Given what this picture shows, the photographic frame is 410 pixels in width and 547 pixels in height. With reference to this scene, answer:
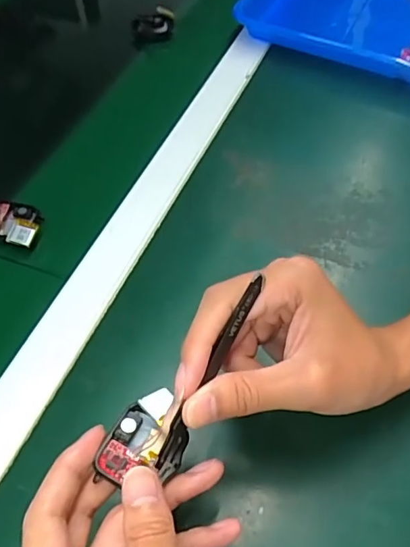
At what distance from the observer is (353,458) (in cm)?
30.2

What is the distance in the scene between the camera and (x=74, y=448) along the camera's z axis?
0.234 meters

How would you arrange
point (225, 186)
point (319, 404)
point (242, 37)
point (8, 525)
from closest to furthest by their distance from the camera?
point (319, 404), point (8, 525), point (225, 186), point (242, 37)

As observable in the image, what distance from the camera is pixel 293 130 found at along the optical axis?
0.496 metres

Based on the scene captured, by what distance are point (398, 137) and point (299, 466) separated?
0.363 m

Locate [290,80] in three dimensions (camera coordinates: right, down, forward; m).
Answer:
(0.093, -0.205, 0.548)

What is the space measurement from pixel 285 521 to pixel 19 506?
0.527ft

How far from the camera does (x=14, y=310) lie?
396 mm

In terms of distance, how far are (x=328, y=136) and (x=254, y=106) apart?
0.264ft

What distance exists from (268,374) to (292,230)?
0.208m

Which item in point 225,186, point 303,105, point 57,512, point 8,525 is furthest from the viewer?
point 303,105

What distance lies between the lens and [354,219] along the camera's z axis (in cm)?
42.8

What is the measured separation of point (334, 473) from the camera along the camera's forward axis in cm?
29.8

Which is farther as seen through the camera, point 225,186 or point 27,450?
point 225,186

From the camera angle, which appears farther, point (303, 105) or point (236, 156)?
point (303, 105)

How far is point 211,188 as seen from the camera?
1.471 ft

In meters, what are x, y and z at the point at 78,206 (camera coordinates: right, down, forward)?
(-0.172, -0.090, 0.705)

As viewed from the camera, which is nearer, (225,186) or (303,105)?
(225,186)

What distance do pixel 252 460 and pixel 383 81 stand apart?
0.452 meters

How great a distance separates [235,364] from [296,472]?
0.307 ft

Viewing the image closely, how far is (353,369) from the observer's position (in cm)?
24.2

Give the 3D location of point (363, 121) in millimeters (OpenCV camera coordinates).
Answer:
(164, -155, 518)

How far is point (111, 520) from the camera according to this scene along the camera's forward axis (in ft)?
0.771
